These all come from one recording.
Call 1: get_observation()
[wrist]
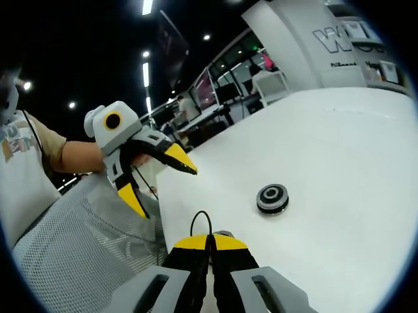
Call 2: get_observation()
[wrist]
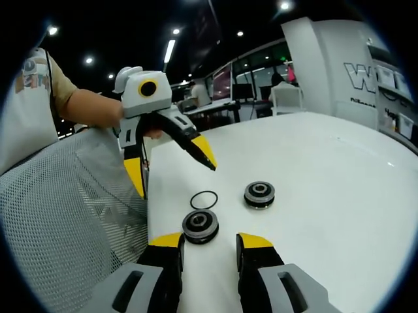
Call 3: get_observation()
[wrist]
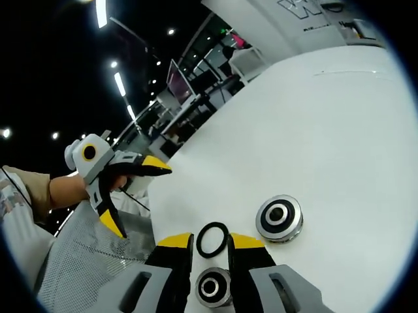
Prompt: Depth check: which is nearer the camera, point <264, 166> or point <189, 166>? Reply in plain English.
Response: Point <264, 166>.

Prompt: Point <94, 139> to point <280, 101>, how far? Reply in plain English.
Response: The distance is about 0.39 m.

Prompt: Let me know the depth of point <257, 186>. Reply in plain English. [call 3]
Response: The depth is 0.17 m.

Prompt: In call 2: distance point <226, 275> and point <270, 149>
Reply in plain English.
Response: ~0.31 m

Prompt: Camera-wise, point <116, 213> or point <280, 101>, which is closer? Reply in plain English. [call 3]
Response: Going with point <116, 213>.

